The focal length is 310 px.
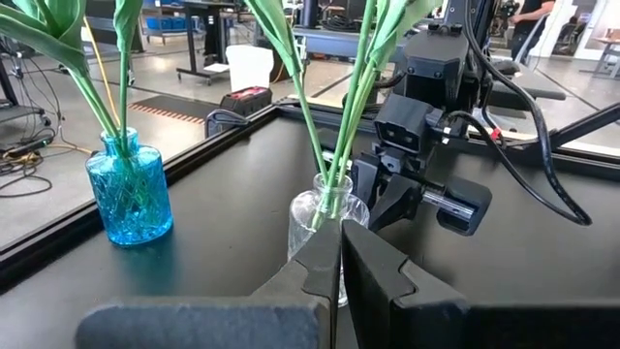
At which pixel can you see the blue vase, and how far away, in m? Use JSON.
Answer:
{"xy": [129, 189], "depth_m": 0.289}

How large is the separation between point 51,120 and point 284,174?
3252 mm

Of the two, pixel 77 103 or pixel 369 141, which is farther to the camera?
pixel 77 103

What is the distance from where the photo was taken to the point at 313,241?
3.33 inches

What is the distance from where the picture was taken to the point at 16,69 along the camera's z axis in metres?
3.060

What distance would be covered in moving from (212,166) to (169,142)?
7.686ft

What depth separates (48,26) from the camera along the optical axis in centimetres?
17.9

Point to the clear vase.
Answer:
(303,219)

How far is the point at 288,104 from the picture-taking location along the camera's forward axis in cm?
70.2

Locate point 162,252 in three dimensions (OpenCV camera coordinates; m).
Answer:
(-0.148, 0.074, 0.306)

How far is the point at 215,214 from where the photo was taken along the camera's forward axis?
0.365 m

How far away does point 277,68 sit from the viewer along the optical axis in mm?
3713

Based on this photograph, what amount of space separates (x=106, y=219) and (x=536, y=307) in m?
0.349

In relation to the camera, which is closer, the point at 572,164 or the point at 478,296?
the point at 478,296

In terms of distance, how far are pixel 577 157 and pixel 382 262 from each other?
664 millimetres

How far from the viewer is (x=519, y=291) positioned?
29.1 centimetres

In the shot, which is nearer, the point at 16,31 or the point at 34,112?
the point at 16,31

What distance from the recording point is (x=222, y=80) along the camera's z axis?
4.224m

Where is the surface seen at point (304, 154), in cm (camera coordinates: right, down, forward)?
(-1.3, -3.7, 52.2)
